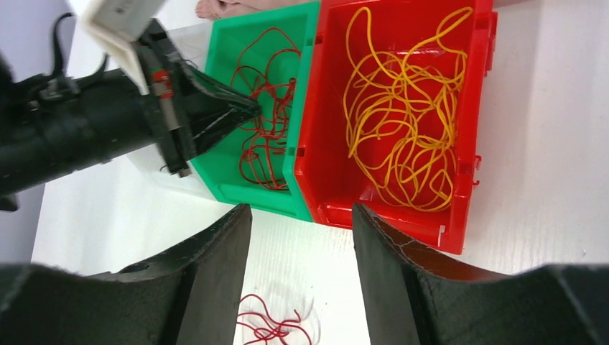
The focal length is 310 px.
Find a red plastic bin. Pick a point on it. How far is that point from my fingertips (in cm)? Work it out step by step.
Where the fingertips would meet: pixel (299, 208), depth ≈ 15.0 cm
Red plastic bin: pixel (335, 185), depth ≈ 27.6 cm
Ahead = object depth - fingertip depth = 27.6 - 15.0 = 12.6 cm
Right of the fingertips ≈ 3.0 cm
Down from the fingertips ≈ -0.7 cm
Straight-line distance = √(ahead² + right² + down²) = √(12.6² + 3.0² + (-0.7)²) = 13.0 cm
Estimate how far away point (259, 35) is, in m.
0.30
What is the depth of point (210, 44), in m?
0.30
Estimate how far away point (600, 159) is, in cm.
20.9
